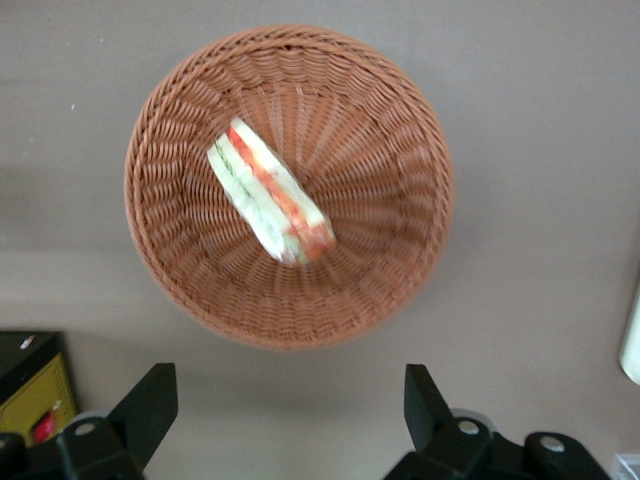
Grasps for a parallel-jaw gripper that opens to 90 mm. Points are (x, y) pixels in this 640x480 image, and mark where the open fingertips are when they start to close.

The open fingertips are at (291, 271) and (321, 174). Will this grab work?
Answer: Yes

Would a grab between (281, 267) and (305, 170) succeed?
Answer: Yes

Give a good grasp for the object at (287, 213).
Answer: [[252, 240], [310, 183]]

